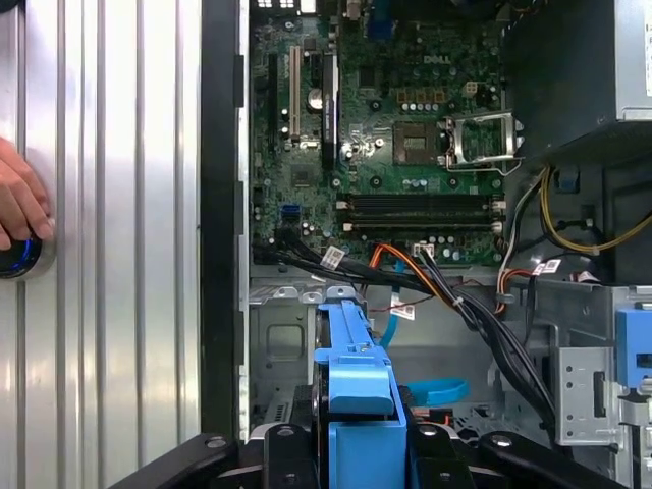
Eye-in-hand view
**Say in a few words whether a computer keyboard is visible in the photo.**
No, there isn't one.

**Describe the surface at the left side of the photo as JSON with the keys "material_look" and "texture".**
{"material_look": "silver metal", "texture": "ribbed"}

**Depth estimate for the round button @ (15, 258), please. (Unit: m)**
Its depth is about 0.370 m.

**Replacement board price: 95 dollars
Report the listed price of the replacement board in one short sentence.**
The replacement board is priced at 95 dollars.

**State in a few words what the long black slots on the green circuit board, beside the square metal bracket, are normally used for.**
Holding memory modules

